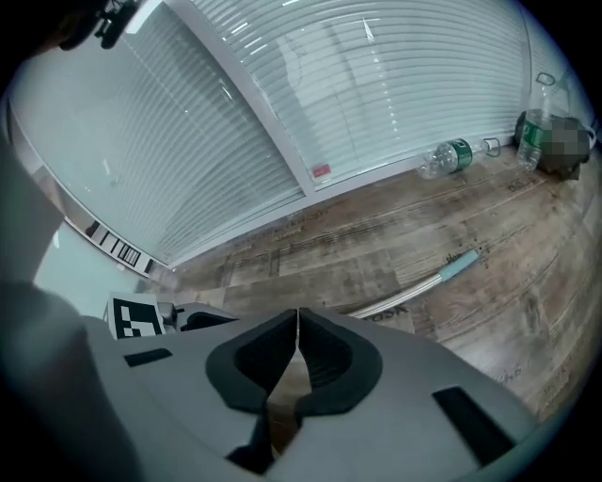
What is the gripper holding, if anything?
Nothing that can be seen.
How far into the scene is the point at (x=308, y=244), counting from the camera in metres?
0.379 meters.
From where this photo was taken, how far away is the handle at (x=413, y=293) in metres?
0.206 meters.
From where this photo was taken, how far away is the point at (x=304, y=302) in metres?
0.295 meters.
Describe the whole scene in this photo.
A gripper with black fingertips points out over a wood-look floor, seen through a wide fisheye lens. A pale stick with a teal end lies on the floor, and two clear plastic bottles with green labels are near the wall on the right, beside a dark object. Behind them are large glass panels with white horizontal blinds.
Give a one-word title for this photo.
Gripper
